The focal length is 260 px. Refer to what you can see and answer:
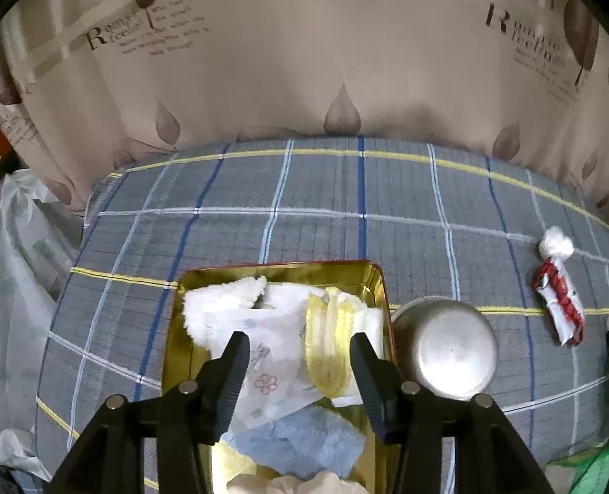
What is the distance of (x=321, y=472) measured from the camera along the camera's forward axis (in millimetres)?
120

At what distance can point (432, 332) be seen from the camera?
6.92 inches

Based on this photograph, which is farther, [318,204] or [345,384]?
[318,204]

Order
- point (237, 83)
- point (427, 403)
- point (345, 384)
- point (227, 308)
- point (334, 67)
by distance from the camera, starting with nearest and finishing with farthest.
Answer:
point (427, 403), point (345, 384), point (227, 308), point (334, 67), point (237, 83)

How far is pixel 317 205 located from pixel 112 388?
31.9 cm

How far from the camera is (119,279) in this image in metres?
0.266

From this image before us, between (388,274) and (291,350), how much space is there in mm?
140

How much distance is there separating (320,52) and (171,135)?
11.09 inches

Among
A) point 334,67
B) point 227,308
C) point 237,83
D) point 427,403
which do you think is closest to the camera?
point 427,403

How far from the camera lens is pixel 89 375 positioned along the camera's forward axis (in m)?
0.194

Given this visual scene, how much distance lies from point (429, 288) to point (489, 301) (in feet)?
0.256

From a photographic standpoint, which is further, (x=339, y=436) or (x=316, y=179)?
(x=316, y=179)

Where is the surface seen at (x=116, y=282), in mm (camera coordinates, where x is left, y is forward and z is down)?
(241, 264, 41)

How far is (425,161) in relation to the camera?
1.078 feet

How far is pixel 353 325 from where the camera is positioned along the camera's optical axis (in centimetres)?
14.8

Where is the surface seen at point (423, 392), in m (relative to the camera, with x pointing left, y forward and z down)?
(-0.040, 0.069, 0.047)

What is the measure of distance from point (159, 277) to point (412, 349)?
0.272 metres

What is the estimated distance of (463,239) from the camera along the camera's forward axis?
26.8 cm

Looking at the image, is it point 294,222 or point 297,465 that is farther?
point 294,222

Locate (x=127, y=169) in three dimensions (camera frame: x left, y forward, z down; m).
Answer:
(0.345, 0.403, -0.160)

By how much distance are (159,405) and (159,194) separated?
35.7 cm

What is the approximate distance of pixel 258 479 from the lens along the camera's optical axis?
0.126m

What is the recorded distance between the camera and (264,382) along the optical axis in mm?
145
